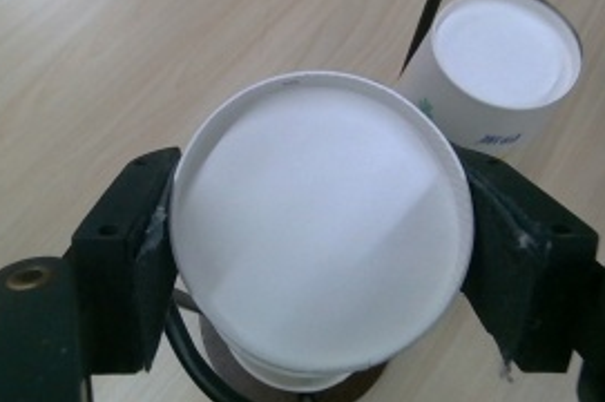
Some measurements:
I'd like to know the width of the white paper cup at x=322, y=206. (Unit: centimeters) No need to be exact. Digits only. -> 5
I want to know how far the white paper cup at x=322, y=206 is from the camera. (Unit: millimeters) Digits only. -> 86
